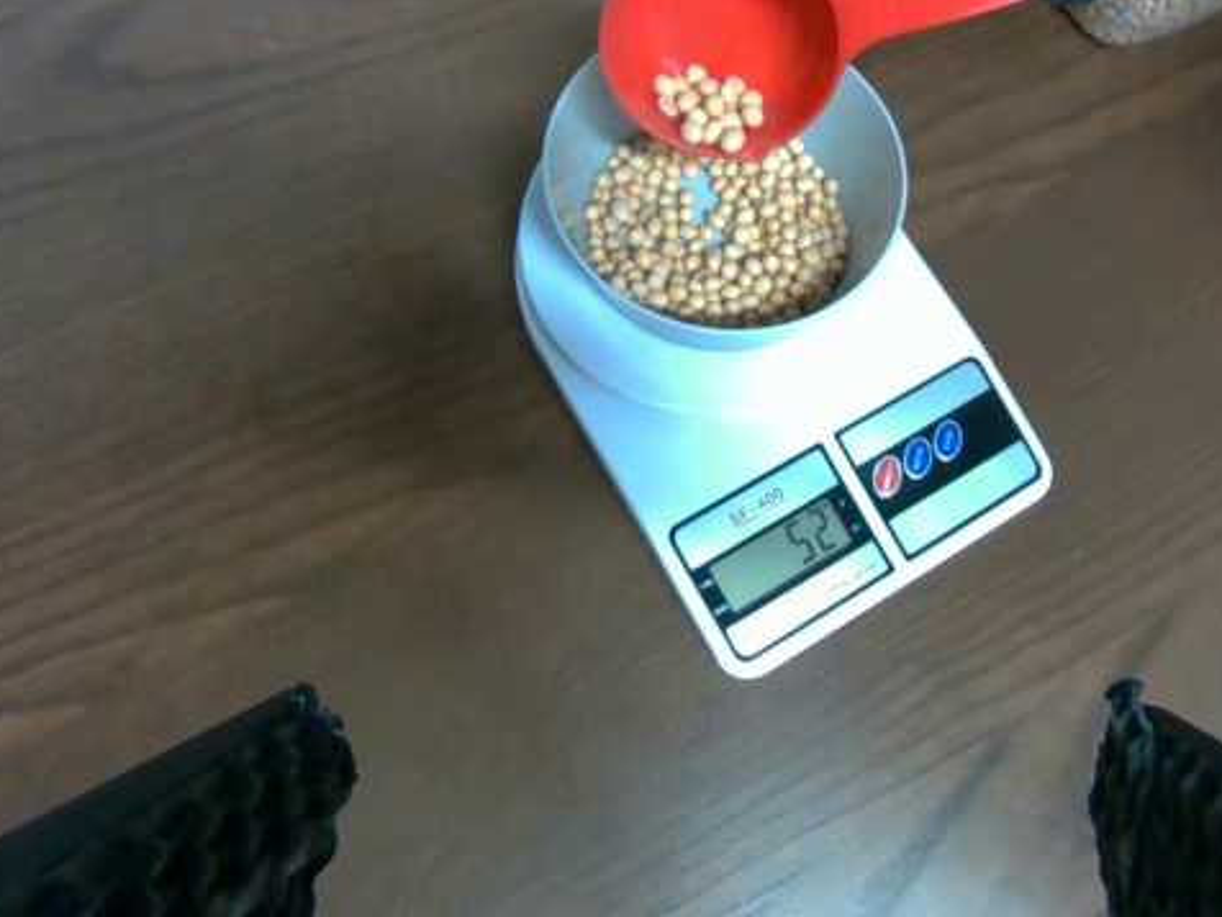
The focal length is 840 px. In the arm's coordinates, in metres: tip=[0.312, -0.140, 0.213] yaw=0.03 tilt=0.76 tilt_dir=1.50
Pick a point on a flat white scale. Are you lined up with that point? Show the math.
Flat white scale: at (668, 432)
Going straight down, the gripper lands at: (667, 726)
Gap right in the image ≈ -0.003 m
Gap up in the image ≈ 0.103 m
Image right, in the arm's axes = (cos(yaw), sin(yaw)) = (cos(0.03), sin(0.03)) = (1.000, 0.030)
Image up, in the arm's axes = (-sin(yaw), cos(yaw)) = (-0.030, 1.000)
Move = gap right · image right + gap up · image up = -0.003 · (1.000, 0.030) + 0.103 · (-0.030, 1.000) = (-0.006, 0.103) m
New position = tip + move = (0.312, -0.140) + (-0.006, 0.103) = (0.306, -0.037) m
Distance to move = √((-0.006)² + 0.103²) = 0.103 m
Lined up (within 0.02 m)? 0.103 ≥ 0.02, so no
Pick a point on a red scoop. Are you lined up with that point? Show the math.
Red scoop: at (720, 68)
Going straight down, the gripper lands at: (667, 726)
Gap right in the image ≈ 0.006 m
Gap up in the image ≈ 0.176 m
Image right, in the arm's axes = (cos(yaw), sin(yaw)) = (cos(0.03), sin(0.03)) = (1.000, 0.030)
Image up, in the arm's axes = (-sin(yaw), cos(yaw)) = (-0.030, 1.000)
Move = gap right · image right + gap up · image up = 0.006 · (1.000, 0.030) + 0.176 · (-0.030, 1.000) = (0.001, 0.176) m
New position = tip + move = (0.312, -0.140) + (0.001, 0.176) = (0.313, 0.036) m
Distance to move = √(0.001² + 0.176²) = 0.176 m
Lined up (within 0.02 m)? 0.176 ≥ 0.02, so no
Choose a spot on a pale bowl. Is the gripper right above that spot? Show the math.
Pale bowl: at (871, 163)
Going straight down, the gripper lands at: (667, 726)
Gap right in the image ≈ 0.065 m
Gap up in the image ≈ 0.190 m
Image right, in the arm's axes = (cos(yaw), sin(yaw)) = (cos(0.03), sin(0.03)) = (1.000, 0.030)
Image up, in the arm's axes = (-sin(yaw), cos(yaw)) = (-0.030, 1.000)
Move = gap right · image right + gap up · image up = 0.065 · (1.000, 0.030) + 0.190 · (-0.030, 1.000) = (0.059, 0.192) m
New position = tip + move = (0.312, -0.140) + (0.059, 0.192) = (0.371, 0.052) m
Distance to move = √(0.059² + 0.192²) = 0.201 m
Lined up (within 0.02 m)? 0.201 ≥ 0.02, so no
